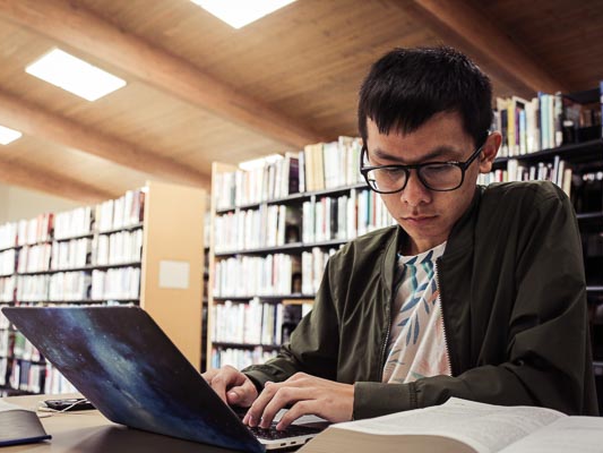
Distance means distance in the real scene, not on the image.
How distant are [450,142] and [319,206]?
10.4 ft

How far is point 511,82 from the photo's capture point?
5.28 meters

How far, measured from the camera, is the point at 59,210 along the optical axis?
11222 millimetres

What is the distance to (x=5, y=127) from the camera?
8.25 meters

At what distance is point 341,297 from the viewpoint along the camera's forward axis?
49.6 inches

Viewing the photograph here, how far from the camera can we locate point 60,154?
31.7 feet

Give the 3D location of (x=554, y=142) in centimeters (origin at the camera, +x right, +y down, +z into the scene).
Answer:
(131, -44, 310)

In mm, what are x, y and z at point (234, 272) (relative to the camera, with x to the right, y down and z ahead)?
(-536, 368, 4858)

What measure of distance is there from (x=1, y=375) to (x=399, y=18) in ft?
20.7

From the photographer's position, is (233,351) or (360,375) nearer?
(360,375)

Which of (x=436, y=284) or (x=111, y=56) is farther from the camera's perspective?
(x=111, y=56)

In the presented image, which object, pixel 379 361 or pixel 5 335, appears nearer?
pixel 379 361

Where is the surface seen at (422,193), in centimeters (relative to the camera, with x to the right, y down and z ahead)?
(21, -6, 102)

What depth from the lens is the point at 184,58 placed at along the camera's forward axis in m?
6.09

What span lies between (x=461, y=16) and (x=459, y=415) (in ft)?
14.8

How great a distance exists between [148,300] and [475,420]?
16.3ft

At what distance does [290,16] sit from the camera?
5.13 meters

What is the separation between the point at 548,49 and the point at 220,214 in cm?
325

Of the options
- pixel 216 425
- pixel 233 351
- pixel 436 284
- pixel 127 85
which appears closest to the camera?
pixel 216 425

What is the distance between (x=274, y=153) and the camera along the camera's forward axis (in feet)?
27.5

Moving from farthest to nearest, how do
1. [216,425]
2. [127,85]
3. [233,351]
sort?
[127,85], [233,351], [216,425]

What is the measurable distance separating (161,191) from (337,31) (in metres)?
2.13

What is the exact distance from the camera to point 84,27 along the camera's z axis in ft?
17.4
